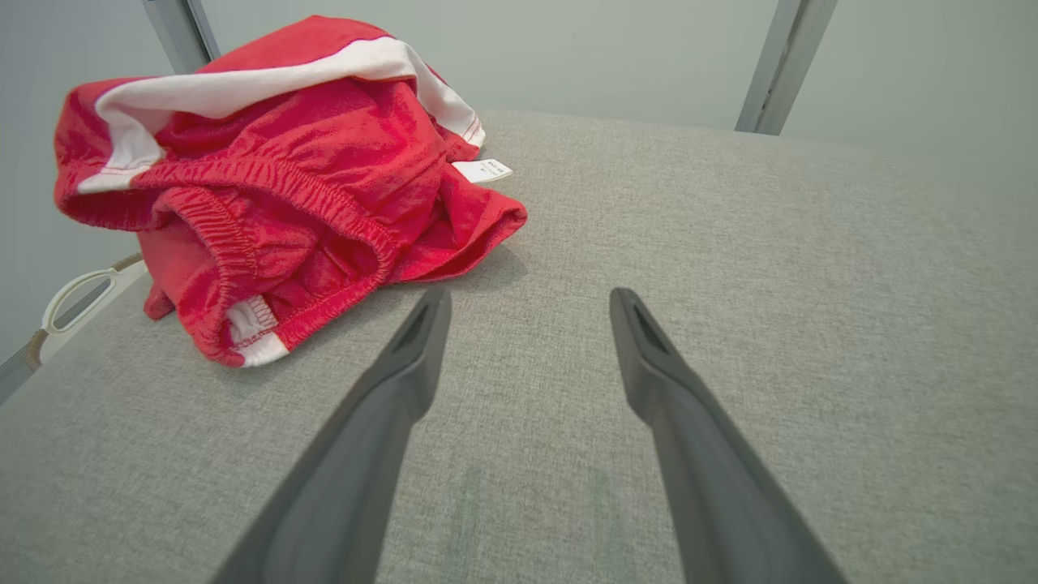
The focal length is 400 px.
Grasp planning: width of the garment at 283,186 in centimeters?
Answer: 14.1cm
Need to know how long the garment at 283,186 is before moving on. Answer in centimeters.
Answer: 21.6cm
